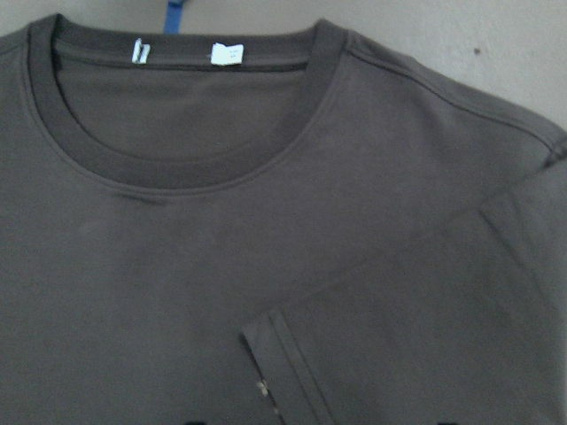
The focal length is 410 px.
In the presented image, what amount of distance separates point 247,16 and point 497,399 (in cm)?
25.3

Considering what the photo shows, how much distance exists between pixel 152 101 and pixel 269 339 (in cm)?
15.5

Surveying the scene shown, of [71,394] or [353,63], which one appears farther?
[353,63]

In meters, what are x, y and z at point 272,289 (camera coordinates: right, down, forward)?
(-0.006, 0.042, 0.216)

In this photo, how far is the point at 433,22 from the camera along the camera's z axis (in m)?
0.25

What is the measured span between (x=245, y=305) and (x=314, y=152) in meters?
0.09

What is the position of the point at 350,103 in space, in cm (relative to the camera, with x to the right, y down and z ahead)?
(3.8, -6.3, 23.7)

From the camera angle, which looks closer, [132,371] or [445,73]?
[132,371]

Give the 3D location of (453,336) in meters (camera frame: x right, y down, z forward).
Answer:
(0.083, 0.062, 0.202)

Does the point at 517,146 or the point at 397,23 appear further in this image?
the point at 397,23

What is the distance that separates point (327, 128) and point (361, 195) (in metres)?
0.04

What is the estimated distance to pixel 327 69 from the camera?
0.24 metres

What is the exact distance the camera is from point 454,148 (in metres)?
0.23

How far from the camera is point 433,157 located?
22.7cm

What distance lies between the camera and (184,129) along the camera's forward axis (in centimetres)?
24.1

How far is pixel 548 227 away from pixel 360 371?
0.12 m

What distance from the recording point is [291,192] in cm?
22.8

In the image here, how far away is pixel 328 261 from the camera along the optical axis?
0.22 metres

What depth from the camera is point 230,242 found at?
224 millimetres

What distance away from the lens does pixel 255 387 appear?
206 millimetres

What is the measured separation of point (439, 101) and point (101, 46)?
20.9cm
